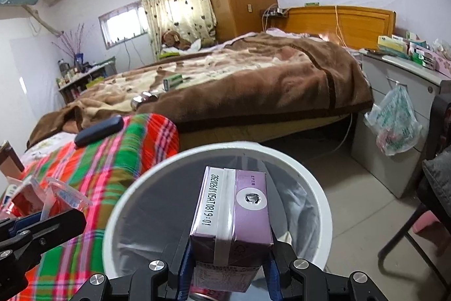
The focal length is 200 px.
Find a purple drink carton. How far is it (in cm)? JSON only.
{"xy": [231, 236], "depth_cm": 8.0}
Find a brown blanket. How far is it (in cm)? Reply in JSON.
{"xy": [263, 77], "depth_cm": 65.4}
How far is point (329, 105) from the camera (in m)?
0.685
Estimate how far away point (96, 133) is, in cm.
39.4
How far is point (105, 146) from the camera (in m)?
0.357
